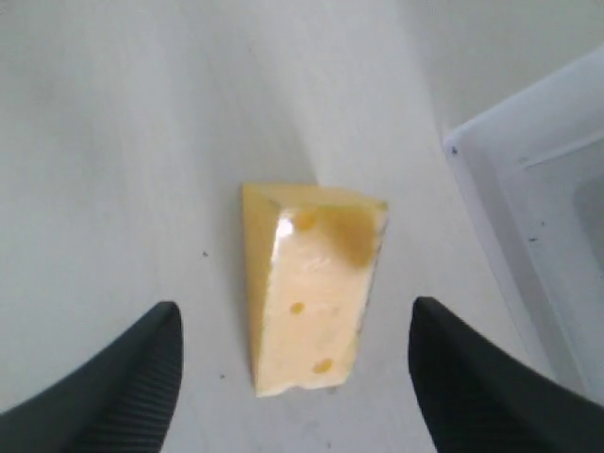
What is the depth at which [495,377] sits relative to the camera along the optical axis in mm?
80

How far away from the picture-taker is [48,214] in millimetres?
144

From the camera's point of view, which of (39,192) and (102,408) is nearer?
(102,408)

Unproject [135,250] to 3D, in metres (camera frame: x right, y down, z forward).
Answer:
(-0.053, 0.014, 0.151)

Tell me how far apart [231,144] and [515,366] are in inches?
4.64

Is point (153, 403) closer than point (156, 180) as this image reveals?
Yes

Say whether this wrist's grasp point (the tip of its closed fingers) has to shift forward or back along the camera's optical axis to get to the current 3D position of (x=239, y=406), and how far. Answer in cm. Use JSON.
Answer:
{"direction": "forward", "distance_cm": 3.2}

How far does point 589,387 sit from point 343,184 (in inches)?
4.90

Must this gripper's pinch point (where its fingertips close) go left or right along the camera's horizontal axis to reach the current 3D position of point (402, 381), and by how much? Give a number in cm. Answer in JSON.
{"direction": "right", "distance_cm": 3.8}

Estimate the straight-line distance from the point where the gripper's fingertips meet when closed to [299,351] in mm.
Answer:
20

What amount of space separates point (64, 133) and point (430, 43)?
156 mm

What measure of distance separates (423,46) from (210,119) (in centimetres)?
10.4

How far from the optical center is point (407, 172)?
0.193m

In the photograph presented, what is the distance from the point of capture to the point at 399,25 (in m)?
0.208

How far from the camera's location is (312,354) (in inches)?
5.47

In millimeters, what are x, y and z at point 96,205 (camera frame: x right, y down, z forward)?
(-65, 0, 149)

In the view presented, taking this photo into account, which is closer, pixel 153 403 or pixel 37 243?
pixel 153 403

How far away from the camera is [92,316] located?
5.61 inches

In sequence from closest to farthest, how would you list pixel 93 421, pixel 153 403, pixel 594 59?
pixel 93 421
pixel 153 403
pixel 594 59

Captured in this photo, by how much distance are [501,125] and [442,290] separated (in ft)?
0.226

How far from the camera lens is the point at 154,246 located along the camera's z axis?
0.153m

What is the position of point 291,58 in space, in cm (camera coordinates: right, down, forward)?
(-0.3, -5.8, 18.5)

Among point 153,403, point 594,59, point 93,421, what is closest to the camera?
point 93,421

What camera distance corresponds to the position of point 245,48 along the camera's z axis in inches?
7.07

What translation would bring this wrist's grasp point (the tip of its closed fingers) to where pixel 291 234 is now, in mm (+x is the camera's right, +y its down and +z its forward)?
(-2, -24, 0)

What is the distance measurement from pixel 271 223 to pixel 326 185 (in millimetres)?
59

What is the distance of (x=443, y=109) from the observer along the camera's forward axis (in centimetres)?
20.5
